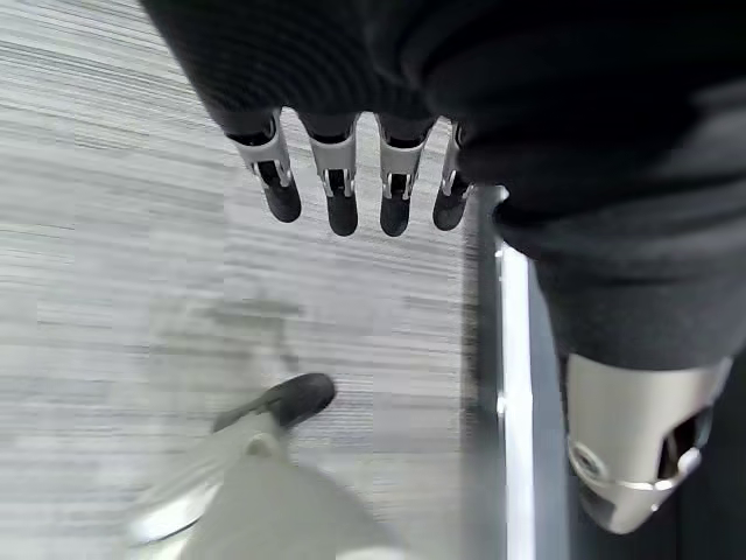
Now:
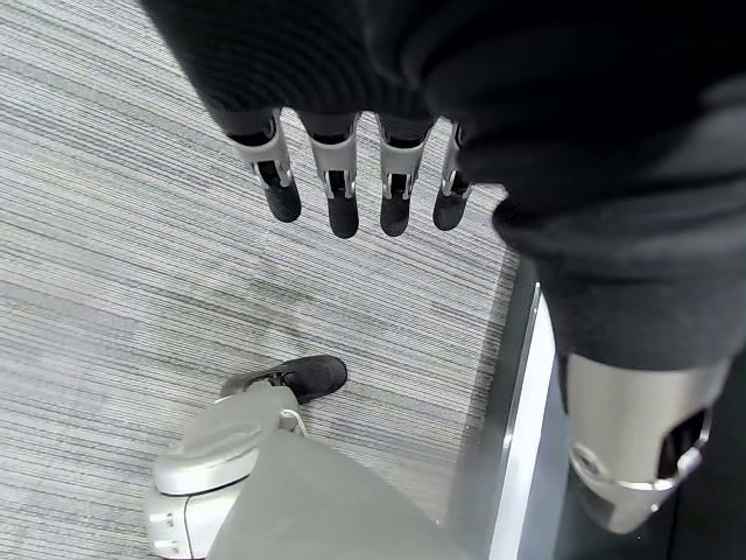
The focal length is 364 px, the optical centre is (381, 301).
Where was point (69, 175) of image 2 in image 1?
[1, 249]
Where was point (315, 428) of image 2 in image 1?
[314, 446]
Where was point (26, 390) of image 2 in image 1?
[11, 477]
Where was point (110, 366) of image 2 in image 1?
[92, 435]
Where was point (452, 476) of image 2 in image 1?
[457, 459]
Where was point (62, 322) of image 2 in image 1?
[31, 401]
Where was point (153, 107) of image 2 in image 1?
[73, 159]
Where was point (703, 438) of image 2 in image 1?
on the gripper
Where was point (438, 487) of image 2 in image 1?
[445, 472]
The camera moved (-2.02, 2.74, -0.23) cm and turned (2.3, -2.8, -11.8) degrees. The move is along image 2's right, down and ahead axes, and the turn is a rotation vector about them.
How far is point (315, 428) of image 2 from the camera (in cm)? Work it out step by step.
Same point in image 1: (314, 446)
Lens distortion: small
Without the rotation = (314, 446) rotated by (-2.3, 2.8, 11.8) degrees = (301, 446)
Parallax in y = 446 - 428 = 18 px
Pixels from centre = 446 - 301 = 145 px
Depth = (focal length × move down - pixels from centre × move ahead) / parallax = (364 × 2.74 - 145 × (-0.23)) / 18 = (997.36 - (-33.35)) / 18 = 1030.71 / 18 = 57.3 cm
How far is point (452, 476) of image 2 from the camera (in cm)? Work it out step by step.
Same point in image 1: (457, 459)
Lens distortion: small
Without the rotation = (457, 459) rotated by (-2.3, 2.8, 11.8) degrees = (441, 493)
Parallax in y = 493 - 476 = 17 px
Pixels from centre = 493 - 301 = 192 px
Depth = (focal length × move down - pixels from centre × move ahead) / parallax = (364 × 2.74 - 192 × (-0.23)) / 17 = (997.36 - (-44.16)) / 17 = 1041.52 / 17 = 61.3 cm
